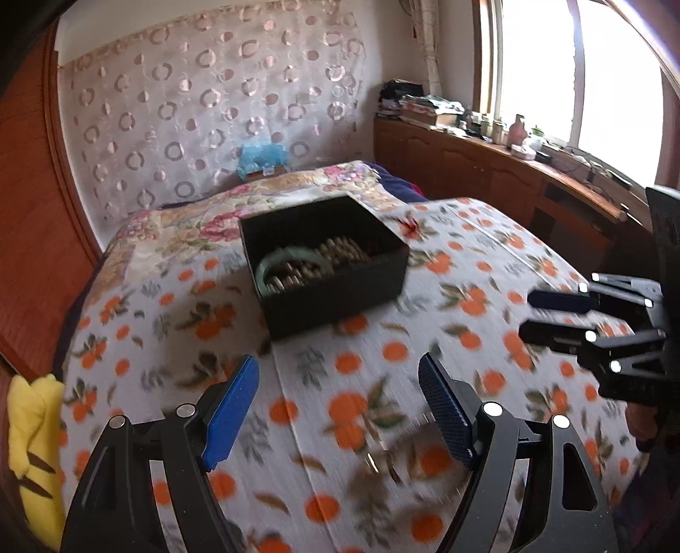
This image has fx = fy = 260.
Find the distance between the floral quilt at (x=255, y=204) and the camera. 43.4 inches
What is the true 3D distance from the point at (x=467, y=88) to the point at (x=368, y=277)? 82.2 inches
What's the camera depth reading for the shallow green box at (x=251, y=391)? Can't see any shallow green box
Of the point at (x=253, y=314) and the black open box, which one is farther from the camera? The point at (x=253, y=314)
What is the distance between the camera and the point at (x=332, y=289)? 7.7 inches
